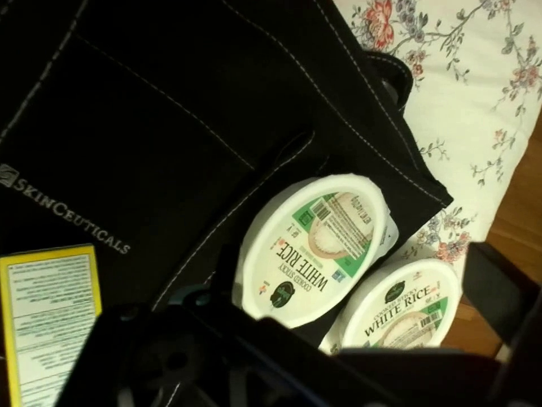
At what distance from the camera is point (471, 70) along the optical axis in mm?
346

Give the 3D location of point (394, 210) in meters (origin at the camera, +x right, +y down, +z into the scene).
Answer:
(0.102, 0.005, 0.340)

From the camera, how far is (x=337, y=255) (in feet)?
1.05

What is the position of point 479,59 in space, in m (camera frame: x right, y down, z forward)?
(0.174, -0.121, 0.345)

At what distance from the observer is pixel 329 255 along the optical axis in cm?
31.6

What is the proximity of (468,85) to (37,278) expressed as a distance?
13.81 inches

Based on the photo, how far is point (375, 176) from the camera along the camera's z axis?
326mm

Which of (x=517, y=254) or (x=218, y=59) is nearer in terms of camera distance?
(x=218, y=59)

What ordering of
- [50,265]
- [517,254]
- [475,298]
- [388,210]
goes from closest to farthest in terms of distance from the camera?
1. [475,298]
2. [50,265]
3. [388,210]
4. [517,254]

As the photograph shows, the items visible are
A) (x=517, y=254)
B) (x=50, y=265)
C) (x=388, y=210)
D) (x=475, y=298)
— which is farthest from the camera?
(x=517, y=254)

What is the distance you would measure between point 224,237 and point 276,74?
4.62 inches

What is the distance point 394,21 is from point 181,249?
23.2 centimetres

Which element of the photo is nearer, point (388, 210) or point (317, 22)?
point (317, 22)

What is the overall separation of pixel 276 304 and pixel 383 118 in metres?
0.16

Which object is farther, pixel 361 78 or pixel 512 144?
pixel 512 144

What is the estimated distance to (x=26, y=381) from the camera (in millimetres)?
247

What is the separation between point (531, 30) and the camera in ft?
1.19

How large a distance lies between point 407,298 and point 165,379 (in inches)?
11.85

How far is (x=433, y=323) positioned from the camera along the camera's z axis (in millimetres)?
390

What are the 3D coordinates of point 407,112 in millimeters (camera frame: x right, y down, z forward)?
(111, -75, 337)

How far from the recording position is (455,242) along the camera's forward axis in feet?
1.31

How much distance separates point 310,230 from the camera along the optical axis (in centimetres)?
29.5

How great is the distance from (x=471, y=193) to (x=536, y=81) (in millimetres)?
118
